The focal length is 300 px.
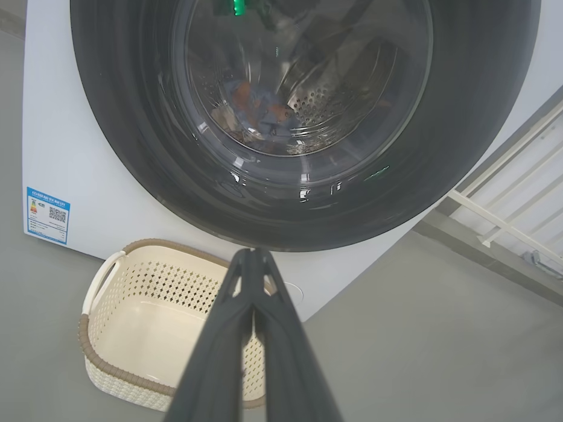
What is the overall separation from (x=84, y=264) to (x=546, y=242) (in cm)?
188.4

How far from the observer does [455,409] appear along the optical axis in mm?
722

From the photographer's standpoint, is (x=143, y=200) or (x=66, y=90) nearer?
(x=66, y=90)

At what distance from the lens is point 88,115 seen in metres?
0.340

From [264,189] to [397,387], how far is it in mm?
580

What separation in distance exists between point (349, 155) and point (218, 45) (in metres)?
0.212

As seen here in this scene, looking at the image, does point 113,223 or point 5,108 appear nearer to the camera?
point 113,223

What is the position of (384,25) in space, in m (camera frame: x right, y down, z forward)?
(0.107, -0.193, 0.304)

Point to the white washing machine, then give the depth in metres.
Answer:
(57, 162), 0.379 metres

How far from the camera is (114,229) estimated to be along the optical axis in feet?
1.512

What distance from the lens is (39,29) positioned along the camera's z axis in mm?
282

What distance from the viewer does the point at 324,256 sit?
0.514 meters

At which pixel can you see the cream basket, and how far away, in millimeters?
[116, 370], 313 millimeters

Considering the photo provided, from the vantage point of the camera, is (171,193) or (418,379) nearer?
(171,193)

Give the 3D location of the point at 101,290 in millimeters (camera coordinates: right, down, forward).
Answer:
(-239, 106, 373)

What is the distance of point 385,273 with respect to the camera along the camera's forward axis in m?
1.000

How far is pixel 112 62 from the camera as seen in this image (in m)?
0.281

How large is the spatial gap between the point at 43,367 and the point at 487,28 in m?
0.656

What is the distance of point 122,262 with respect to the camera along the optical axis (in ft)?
1.359
